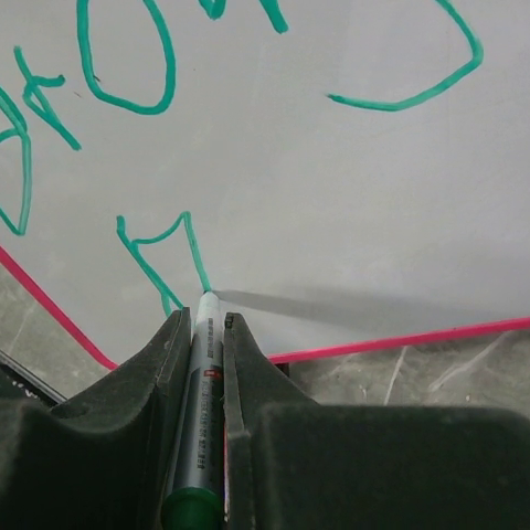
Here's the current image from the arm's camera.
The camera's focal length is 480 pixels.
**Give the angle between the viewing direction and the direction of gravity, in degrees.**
21 degrees.

